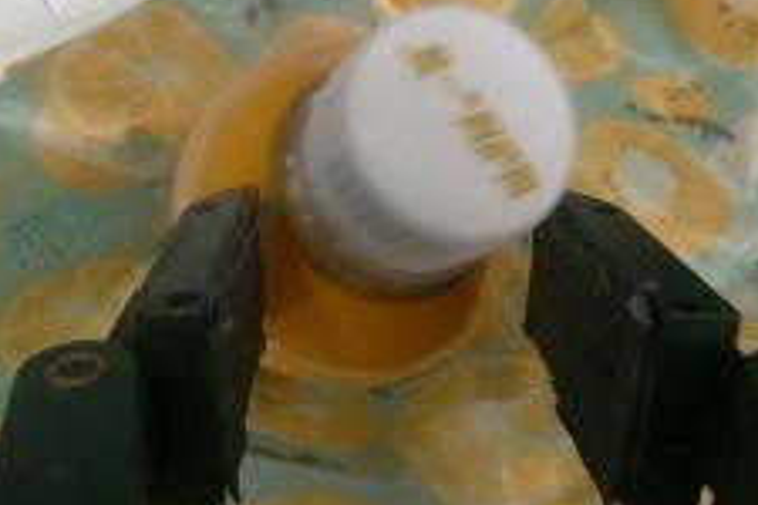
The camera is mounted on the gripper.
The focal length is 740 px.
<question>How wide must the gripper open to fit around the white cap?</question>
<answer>3 centimetres</answer>
